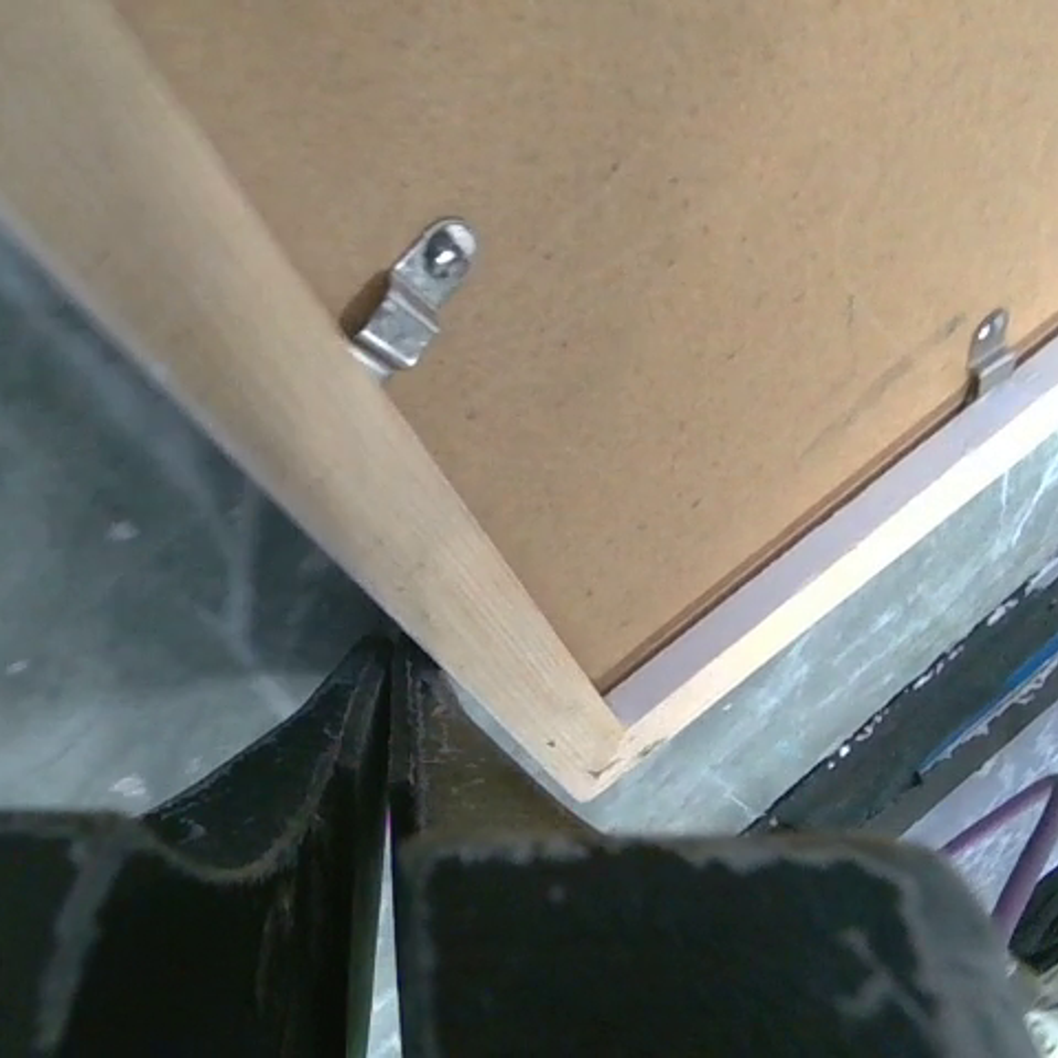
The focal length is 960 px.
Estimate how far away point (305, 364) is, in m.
0.10
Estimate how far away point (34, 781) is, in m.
0.13
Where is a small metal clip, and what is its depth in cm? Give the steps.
Position in the image: (395, 336)
Edges: (375, 373), (458, 220)
Size in the image = sqrt((458 - 375)^2 + (373 - 220)^2) = 174 px
Real size: about 2.0 cm
Depth = focal length * real size / size in the image = 960 * 2.0 / 174 = 11.0 cm
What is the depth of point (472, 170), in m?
0.10
